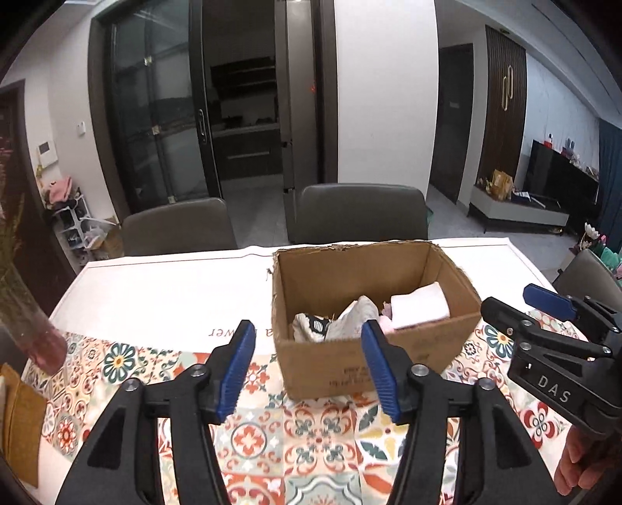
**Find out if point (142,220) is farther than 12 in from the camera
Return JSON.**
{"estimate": true}

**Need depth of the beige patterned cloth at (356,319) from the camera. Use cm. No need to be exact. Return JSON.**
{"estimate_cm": 28}

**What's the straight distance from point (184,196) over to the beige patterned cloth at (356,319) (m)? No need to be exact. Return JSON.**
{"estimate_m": 1.54}

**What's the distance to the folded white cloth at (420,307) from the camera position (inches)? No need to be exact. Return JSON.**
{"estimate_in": 11}

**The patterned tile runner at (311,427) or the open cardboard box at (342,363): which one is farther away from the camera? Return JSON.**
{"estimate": "patterned tile runner"}

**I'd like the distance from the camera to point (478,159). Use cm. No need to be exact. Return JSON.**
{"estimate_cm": 190}

